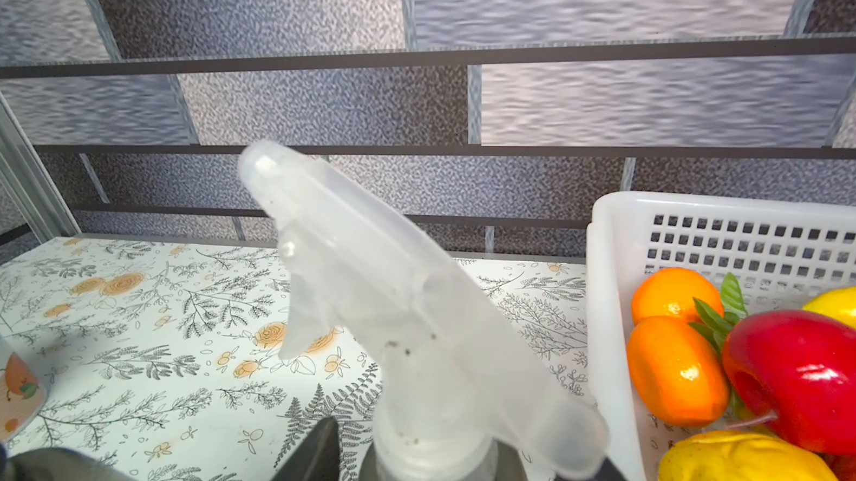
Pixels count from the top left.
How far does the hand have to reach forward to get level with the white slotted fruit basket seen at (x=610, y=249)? Roughly 150 mm
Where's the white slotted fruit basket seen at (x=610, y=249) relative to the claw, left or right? Right
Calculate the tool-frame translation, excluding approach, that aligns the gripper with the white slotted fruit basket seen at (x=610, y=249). 110 mm to the right; 32 mm down
